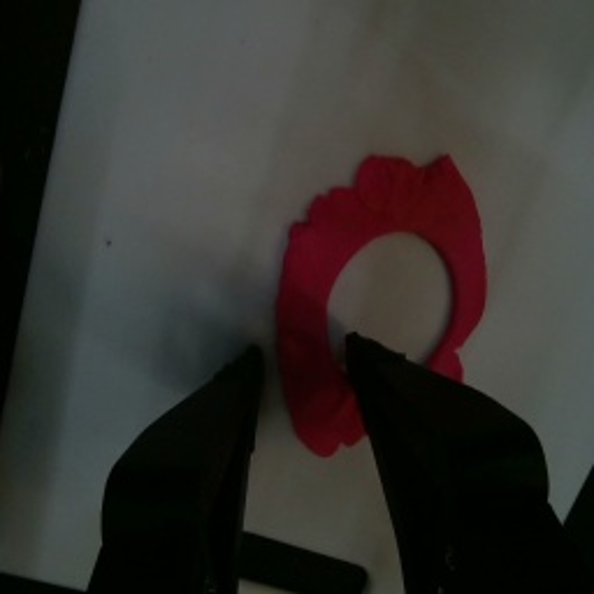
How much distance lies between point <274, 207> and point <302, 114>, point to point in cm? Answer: 2.6 cm.
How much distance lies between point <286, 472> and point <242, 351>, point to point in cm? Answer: 4.6 cm.
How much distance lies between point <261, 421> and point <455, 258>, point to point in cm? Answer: 9.0 cm.
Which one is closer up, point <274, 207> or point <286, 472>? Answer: Point <274, 207>.
